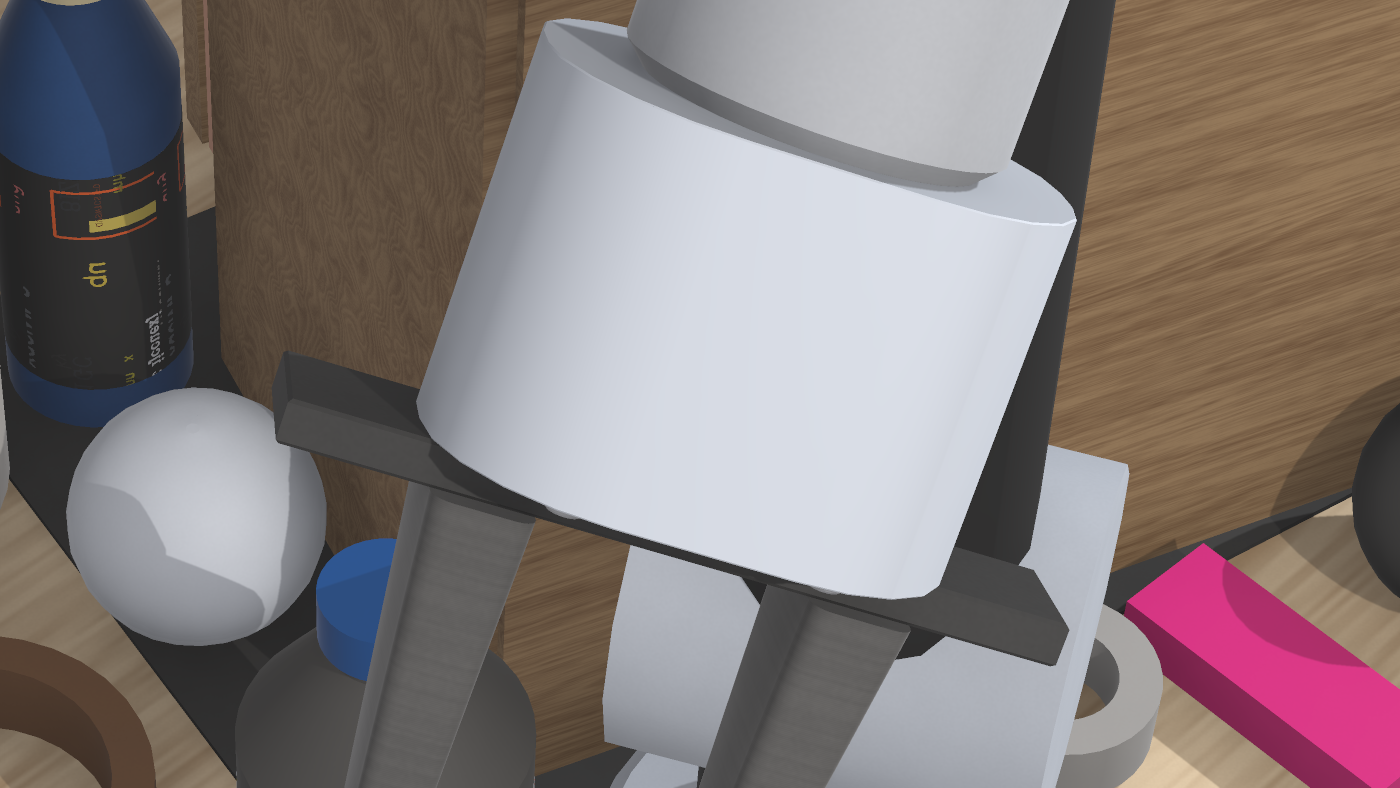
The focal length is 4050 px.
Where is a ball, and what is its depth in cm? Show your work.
Location: (195, 518)
Opposite edges: (110, 420), (280, 615)
Span in the image = √((280 - 110)² + (615 - 420)²) = 259 px
Physical span ≈ 6.6 cm
Depth = focal length · physical span / span in the image = 4050 · 6.6 / 259 = 103.2 cm
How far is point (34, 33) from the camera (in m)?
1.02
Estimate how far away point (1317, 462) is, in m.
1.11
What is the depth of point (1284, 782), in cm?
105.1
